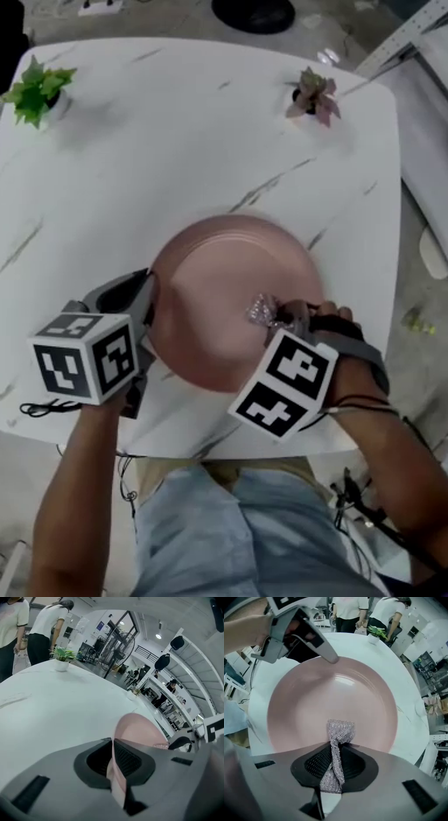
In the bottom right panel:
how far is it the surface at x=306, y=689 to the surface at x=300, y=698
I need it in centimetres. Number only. 2.5
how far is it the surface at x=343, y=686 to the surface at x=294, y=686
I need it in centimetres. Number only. 11.2
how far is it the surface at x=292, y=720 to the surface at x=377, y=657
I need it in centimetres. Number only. 34.4
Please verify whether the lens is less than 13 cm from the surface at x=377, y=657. No.
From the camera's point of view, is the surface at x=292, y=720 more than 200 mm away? No.
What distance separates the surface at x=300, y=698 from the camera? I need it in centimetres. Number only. 13.5
